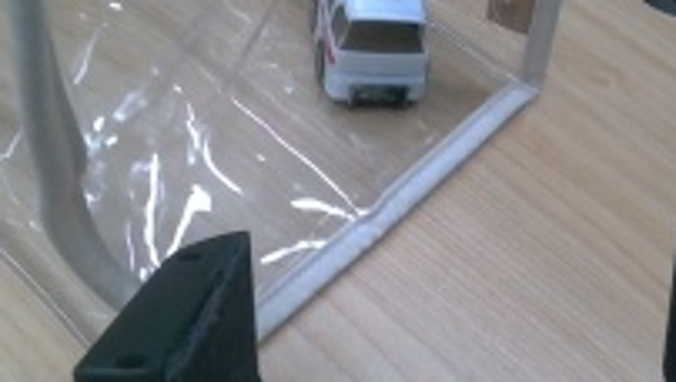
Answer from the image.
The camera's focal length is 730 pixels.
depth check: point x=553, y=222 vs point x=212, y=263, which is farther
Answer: Point x=553, y=222, it's more distant.
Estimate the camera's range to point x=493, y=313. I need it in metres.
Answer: That's 0.235 metres.
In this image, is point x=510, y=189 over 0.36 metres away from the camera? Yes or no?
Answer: no
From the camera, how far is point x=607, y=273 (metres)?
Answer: The depth is 0.251 metres.
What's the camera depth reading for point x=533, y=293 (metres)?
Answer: That's 0.242 metres.
